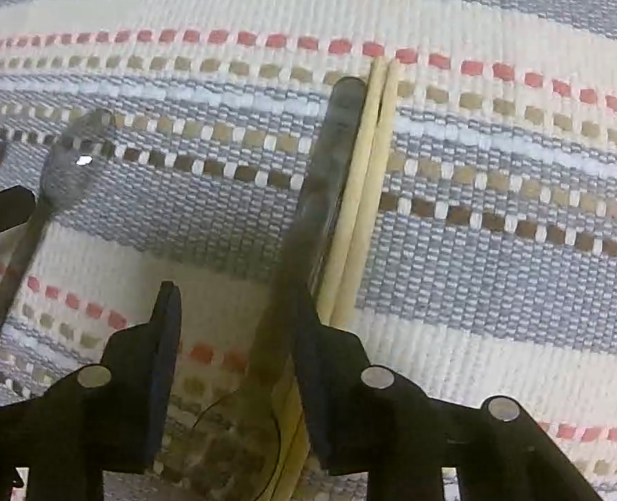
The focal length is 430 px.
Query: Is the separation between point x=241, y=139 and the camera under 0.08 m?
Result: No
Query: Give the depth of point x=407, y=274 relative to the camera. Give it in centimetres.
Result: 14.2 cm
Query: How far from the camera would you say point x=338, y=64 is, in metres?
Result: 0.150 m
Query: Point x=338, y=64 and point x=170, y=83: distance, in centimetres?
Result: 7.1 cm
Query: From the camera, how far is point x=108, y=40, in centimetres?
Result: 17.0 cm
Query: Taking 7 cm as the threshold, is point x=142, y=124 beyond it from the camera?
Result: Yes
